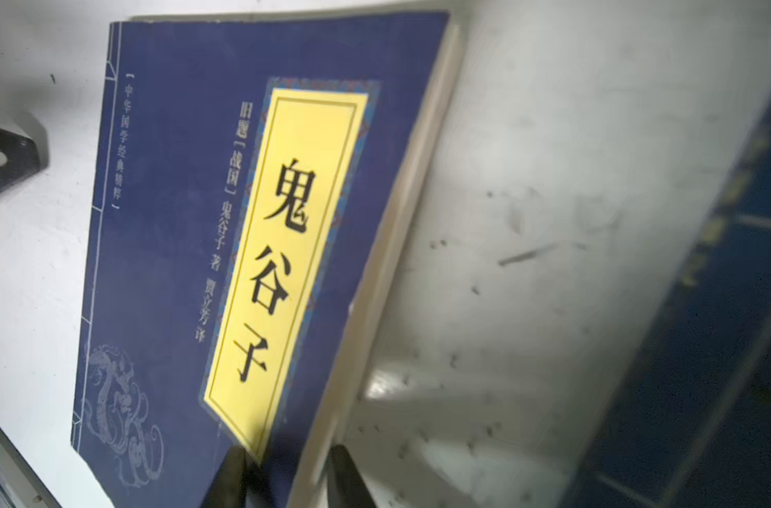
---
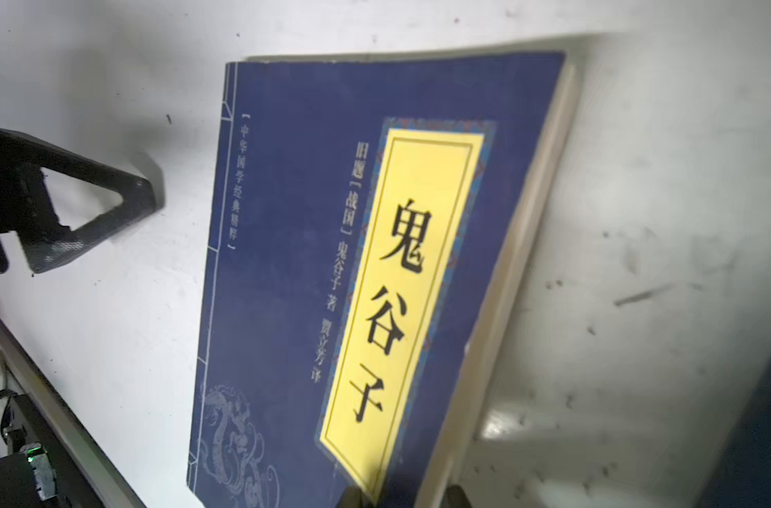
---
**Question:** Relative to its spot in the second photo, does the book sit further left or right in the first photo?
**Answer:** left

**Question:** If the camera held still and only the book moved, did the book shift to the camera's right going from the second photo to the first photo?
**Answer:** no

